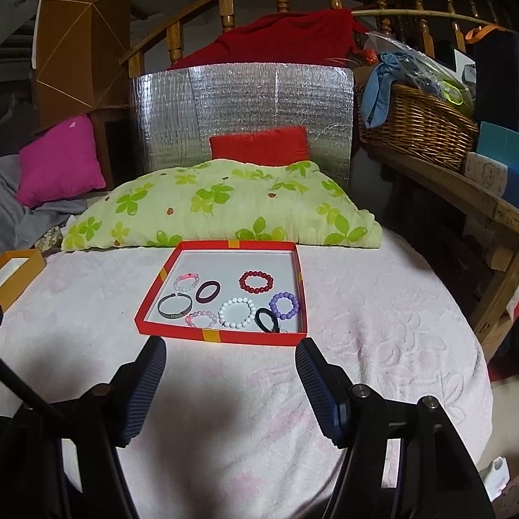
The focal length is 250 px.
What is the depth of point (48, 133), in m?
0.76
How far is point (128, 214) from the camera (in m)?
0.63
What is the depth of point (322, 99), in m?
0.82
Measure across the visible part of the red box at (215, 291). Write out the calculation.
True size ≈ 28.3 cm
Edges: (149, 289), (304, 294)
Size in pixels = √((304 - 149)² + (294 - 289)²) = 155 px
